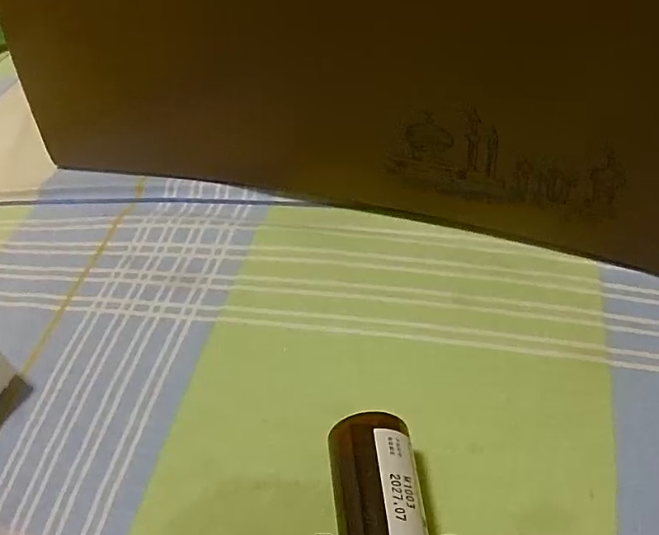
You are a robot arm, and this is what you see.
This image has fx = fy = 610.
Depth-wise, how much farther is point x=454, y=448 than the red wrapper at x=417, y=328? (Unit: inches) not in this picture
Locate the small brown spray bottle and estimate the distance from the camera (inches). x=375, y=485, 5.4in
Locate the brown box and estimate the distance from the camera (inches). x=388, y=82, 9.1in
